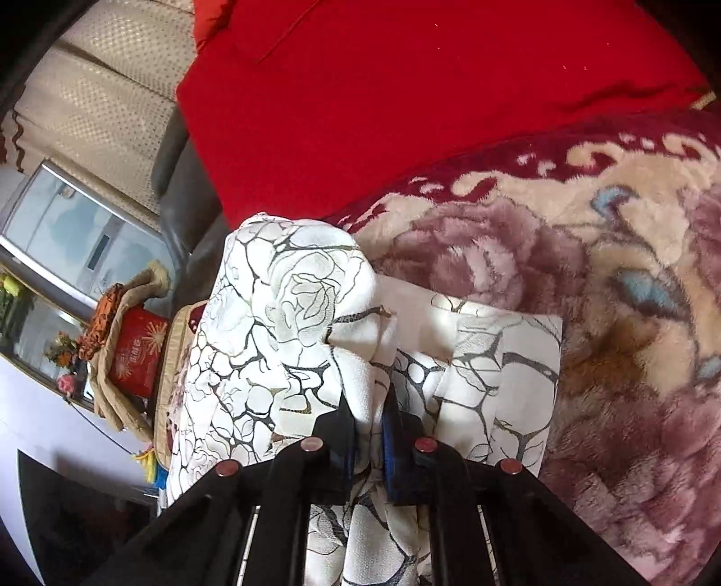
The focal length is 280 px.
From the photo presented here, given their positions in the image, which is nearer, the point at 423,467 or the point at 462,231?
the point at 423,467

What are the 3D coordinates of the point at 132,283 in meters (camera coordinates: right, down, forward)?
(-0.900, -0.138, 0.786)

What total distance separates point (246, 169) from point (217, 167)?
104 mm

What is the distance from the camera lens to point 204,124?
1.382ft

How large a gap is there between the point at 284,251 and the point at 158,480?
47.84 inches

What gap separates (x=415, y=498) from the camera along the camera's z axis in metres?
0.063

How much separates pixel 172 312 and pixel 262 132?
32.48 inches

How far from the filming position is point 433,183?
0.648ft

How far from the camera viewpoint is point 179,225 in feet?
2.627

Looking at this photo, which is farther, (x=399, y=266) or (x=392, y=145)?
(x=392, y=145)

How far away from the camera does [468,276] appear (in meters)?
0.142

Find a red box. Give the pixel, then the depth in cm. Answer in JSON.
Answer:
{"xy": [135, 356], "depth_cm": 75.7}

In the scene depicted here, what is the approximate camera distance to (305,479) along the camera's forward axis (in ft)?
0.211

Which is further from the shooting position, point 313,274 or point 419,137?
point 419,137

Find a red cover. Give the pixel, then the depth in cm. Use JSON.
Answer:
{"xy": [406, 90], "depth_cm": 24.7}

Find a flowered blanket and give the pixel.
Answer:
(622, 316)

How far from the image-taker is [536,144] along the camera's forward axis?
5.77 inches

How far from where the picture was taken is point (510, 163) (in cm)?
15.6

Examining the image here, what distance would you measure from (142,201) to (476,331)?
1.618 meters

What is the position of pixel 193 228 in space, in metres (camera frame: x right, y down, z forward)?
(-0.559, -0.296, 0.746)
